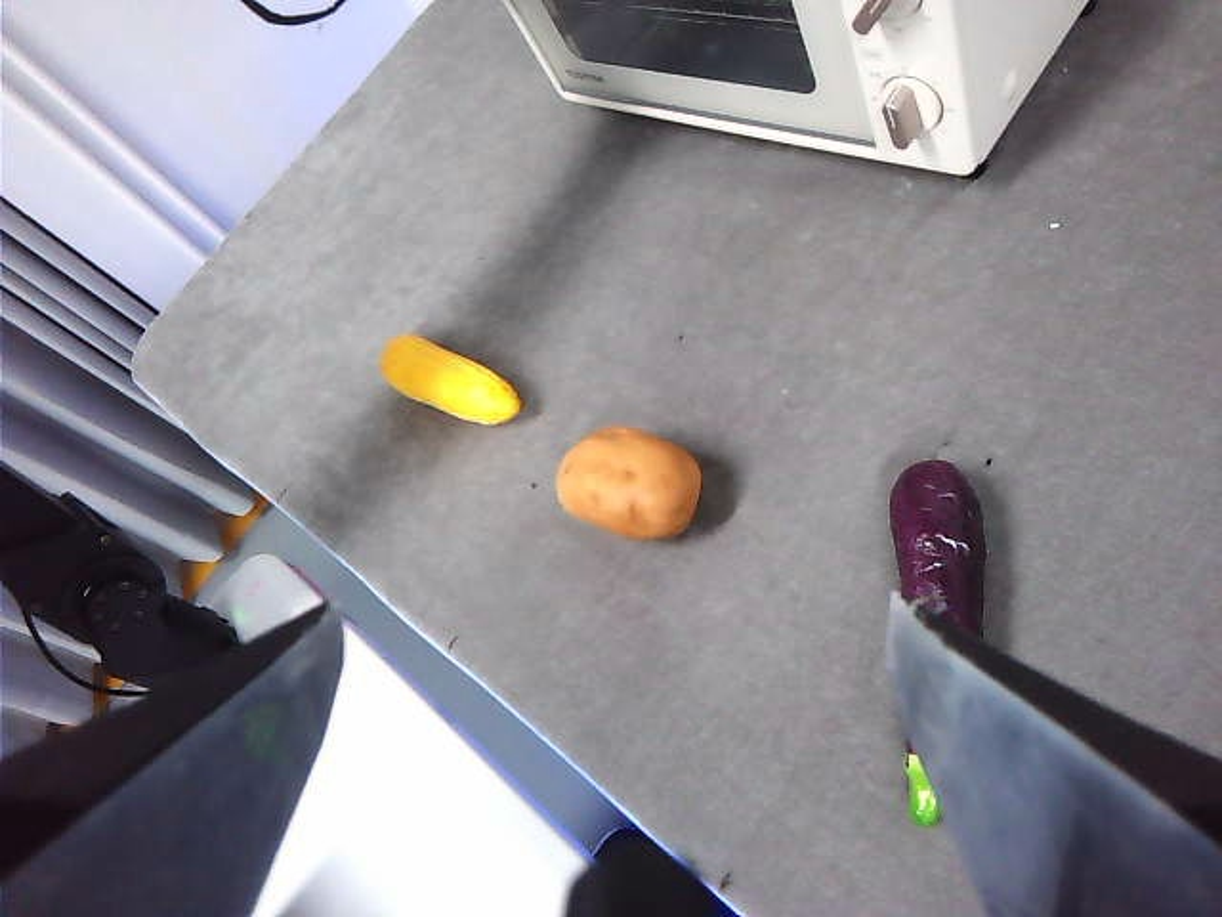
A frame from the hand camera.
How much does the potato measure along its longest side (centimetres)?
8.5
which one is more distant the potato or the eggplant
potato
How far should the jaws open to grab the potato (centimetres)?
6.0
